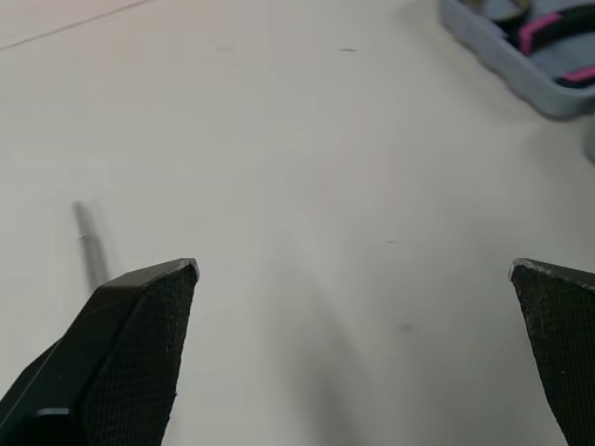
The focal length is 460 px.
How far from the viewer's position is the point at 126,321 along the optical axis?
6.7cm

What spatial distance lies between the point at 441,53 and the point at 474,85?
0.120 ft

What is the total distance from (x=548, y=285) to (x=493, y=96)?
201mm

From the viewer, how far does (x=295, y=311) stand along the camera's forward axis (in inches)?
7.71

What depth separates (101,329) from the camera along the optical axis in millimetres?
65

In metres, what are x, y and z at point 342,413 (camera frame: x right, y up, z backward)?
(0.017, -0.072, -0.170)

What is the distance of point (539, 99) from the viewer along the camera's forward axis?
239 mm

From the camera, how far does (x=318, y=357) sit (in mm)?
184

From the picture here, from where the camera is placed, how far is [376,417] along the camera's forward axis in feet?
0.55

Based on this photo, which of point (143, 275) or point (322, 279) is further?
point (322, 279)

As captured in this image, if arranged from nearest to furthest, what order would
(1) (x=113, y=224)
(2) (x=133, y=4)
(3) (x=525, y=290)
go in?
(3) (x=525, y=290), (1) (x=113, y=224), (2) (x=133, y=4)

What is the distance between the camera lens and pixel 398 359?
0.585ft

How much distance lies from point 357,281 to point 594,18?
0.21 meters

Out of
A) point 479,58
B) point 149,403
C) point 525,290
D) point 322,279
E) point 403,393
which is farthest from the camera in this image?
point 479,58

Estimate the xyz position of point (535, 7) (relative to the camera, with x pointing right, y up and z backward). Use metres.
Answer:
(0.146, 0.132, -0.278)

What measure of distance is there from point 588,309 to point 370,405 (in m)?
0.12

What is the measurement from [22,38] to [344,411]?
1.154 feet

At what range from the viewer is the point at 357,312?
0.19 meters

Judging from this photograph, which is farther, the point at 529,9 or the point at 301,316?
the point at 529,9

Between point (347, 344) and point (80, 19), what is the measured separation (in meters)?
0.32

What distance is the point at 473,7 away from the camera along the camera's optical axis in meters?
0.28

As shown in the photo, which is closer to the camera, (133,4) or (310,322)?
(310,322)

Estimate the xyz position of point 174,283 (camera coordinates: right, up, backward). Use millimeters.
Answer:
(-23, -12, -88)
